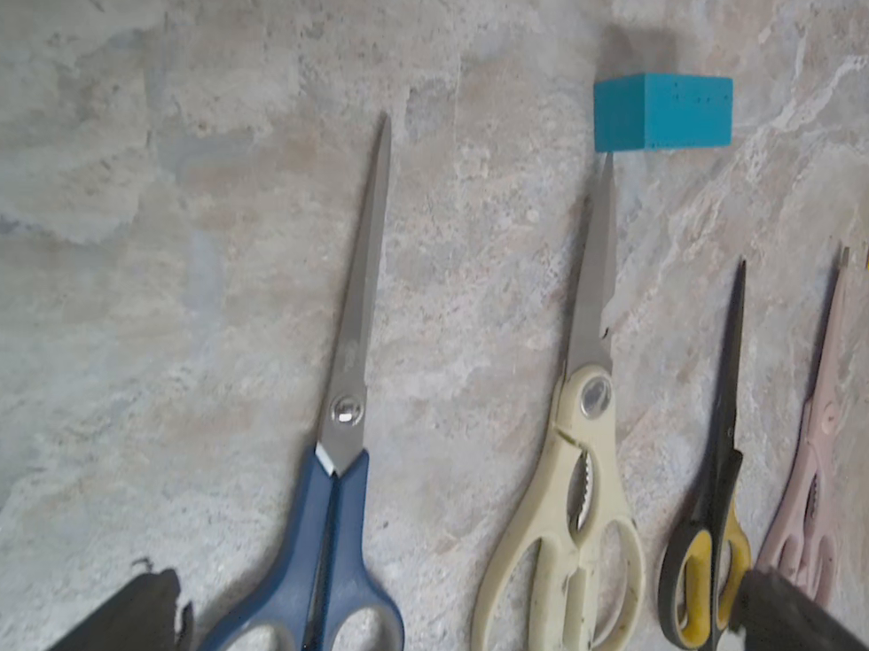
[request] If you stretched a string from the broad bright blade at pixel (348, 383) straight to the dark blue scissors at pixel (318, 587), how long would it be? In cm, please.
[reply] 5.8 cm
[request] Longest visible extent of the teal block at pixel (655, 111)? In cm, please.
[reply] 5.4 cm
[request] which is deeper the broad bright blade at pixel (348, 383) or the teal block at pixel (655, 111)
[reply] the teal block
